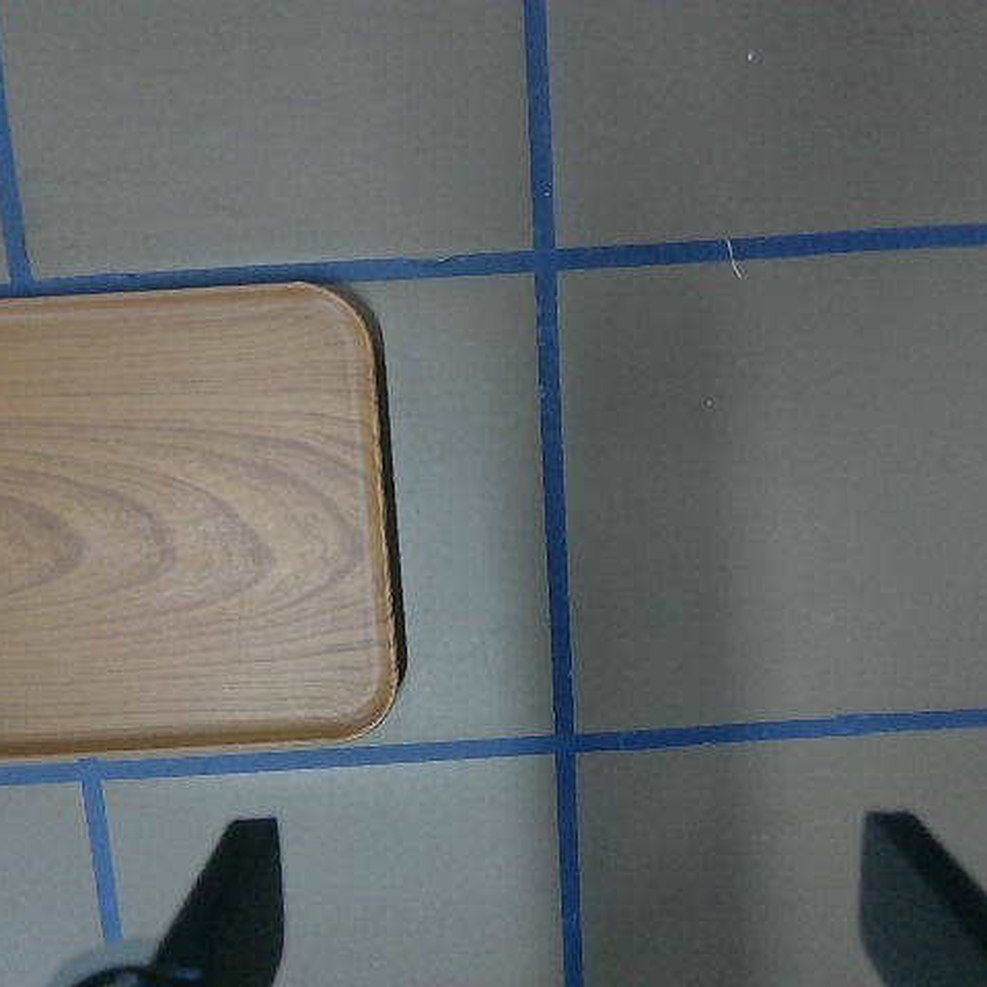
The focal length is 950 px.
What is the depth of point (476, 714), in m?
0.481
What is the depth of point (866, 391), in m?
0.453
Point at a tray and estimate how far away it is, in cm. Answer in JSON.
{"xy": [107, 529], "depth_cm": 45.8}
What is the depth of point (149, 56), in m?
0.420
